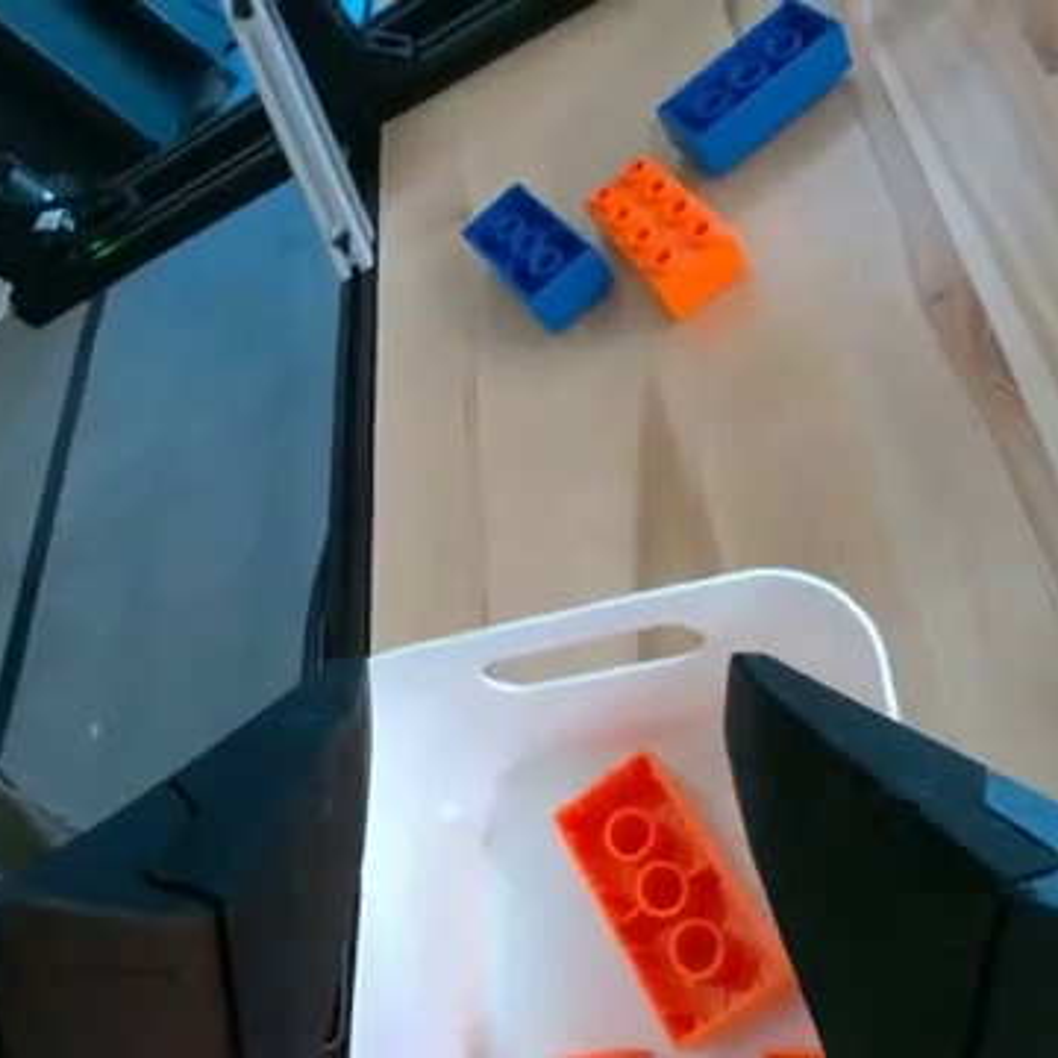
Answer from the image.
Question: What's the blue block @ (556, 274)'s width? (in cm) Round it.
Answer: 3 cm

Question: Does the yellow-orange block @ (662, 224) measure wider than 1 cm across? True or false?
Answer: true

